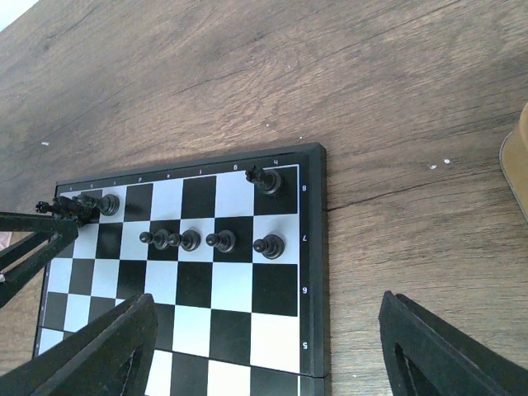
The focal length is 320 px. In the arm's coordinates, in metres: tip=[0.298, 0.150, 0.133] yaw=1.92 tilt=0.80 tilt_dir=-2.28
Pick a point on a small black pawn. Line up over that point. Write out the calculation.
Small black pawn: at (270, 247)
Going straight down, the gripper lands at: (354, 294)
Error right in the picture ≈ -0.044 m
Error up in the picture ≈ 0.029 m
Picture right, in the arm's axes = (cos(yaw), sin(yaw)) = (cos(1.92), sin(1.92)) = (-0.342, 0.940)
Picture up, in the arm's axes = (-sin(yaw), cos(yaw)) = (-0.940, -0.342)
Move = error right · picture right + error up · picture up = -0.044 · (-0.342, 0.940) + 0.029 · (-0.940, -0.342) = (-0.012, -0.051) m
Target = tip + move = (0.298, 0.150) + (-0.012, -0.051) = (0.286, 0.099) m
Distance to move = √((-0.012)² + (-0.051)²) = 0.052 m
Lined up already (within 0.02 m)? 0.052 ≥ 0.02, so no
